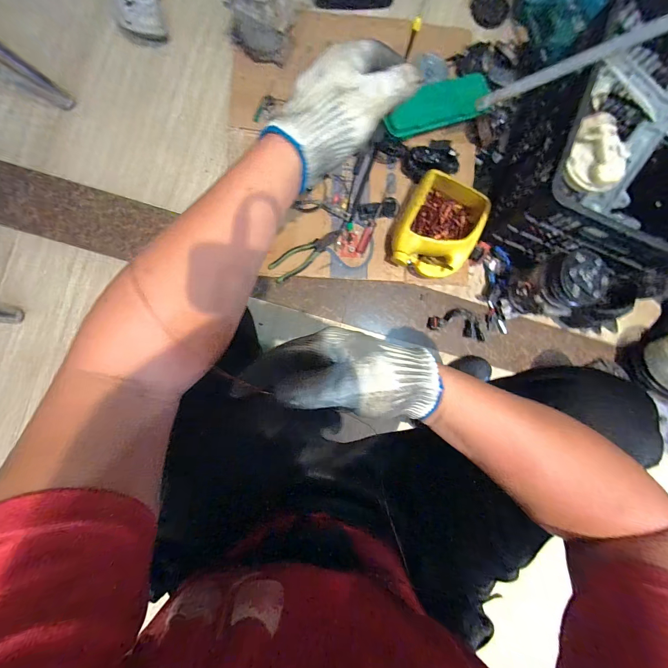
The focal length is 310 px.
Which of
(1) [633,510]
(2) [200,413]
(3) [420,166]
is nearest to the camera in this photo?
(1) [633,510]

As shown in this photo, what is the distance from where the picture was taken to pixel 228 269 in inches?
9.45

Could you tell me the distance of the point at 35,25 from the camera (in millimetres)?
793

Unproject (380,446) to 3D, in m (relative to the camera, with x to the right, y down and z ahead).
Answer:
(0.066, 0.161, 0.442)

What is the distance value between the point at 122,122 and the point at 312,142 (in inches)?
32.96

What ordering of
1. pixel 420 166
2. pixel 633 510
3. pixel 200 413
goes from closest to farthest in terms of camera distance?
1. pixel 633 510
2. pixel 200 413
3. pixel 420 166

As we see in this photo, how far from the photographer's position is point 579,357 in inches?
33.21

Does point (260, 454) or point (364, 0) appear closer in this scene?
point (260, 454)

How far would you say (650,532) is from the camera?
0.760 feet

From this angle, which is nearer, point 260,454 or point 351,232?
point 260,454

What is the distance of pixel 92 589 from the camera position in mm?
145

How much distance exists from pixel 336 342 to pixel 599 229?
2.154 ft

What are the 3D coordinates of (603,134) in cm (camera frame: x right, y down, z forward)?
(49.1, -36.3, 57.4)

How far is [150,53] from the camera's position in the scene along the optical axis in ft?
2.585

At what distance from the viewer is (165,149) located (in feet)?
2.581

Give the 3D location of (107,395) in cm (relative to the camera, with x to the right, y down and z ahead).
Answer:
(-14.6, 4.0, 19.8)

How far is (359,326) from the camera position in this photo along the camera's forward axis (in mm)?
806

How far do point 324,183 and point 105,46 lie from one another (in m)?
0.656

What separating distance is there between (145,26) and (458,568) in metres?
1.291

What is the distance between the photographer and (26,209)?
75.4cm

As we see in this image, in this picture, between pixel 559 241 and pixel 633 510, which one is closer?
pixel 633 510

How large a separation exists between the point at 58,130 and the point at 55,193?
16.2 centimetres

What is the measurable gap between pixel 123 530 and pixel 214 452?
9.37 inches
